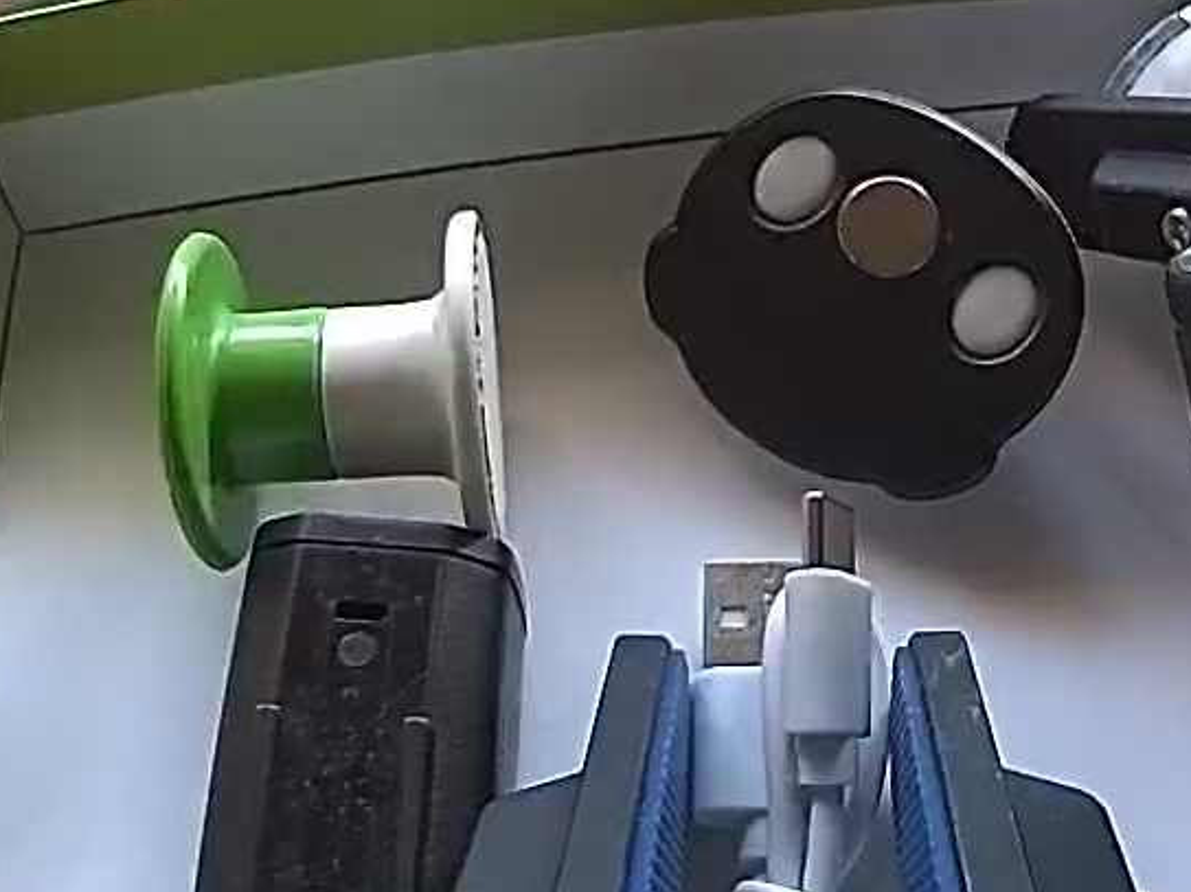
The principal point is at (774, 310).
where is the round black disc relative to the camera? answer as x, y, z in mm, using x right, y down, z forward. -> (10, -1, 140)
